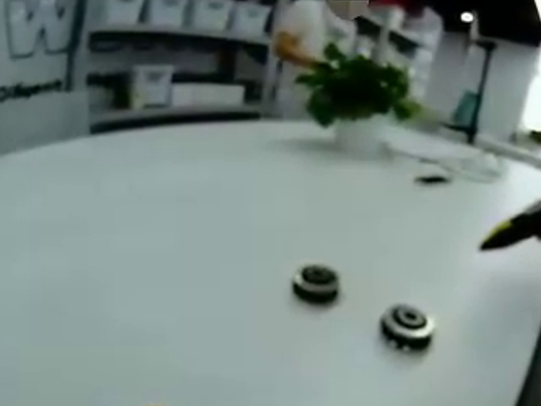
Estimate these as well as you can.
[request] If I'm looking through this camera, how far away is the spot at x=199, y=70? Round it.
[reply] 111 inches.
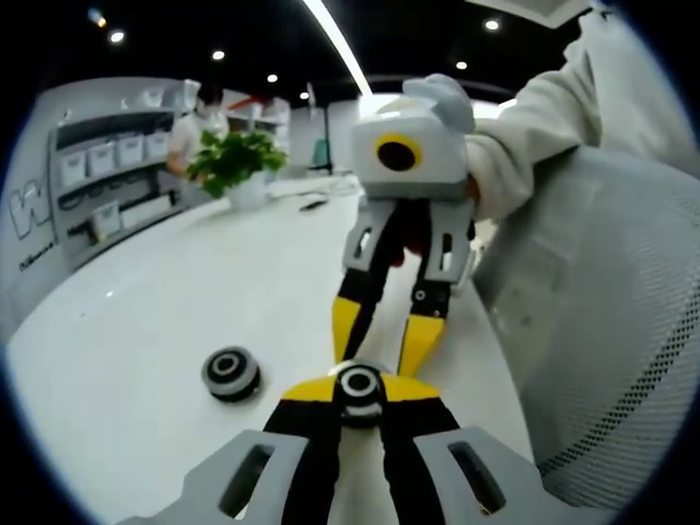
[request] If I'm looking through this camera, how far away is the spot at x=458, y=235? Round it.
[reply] 5 inches.
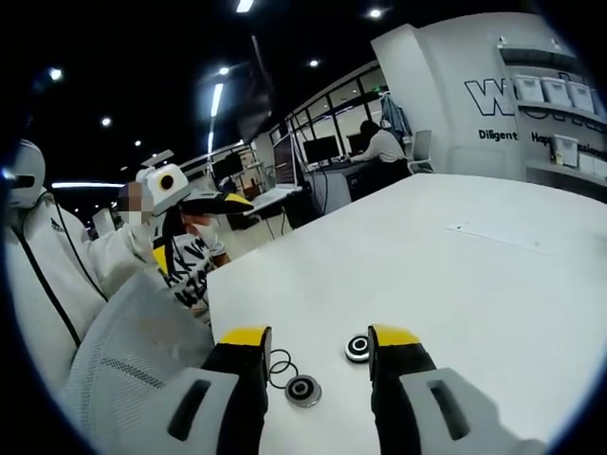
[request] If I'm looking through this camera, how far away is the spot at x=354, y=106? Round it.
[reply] 134 inches.
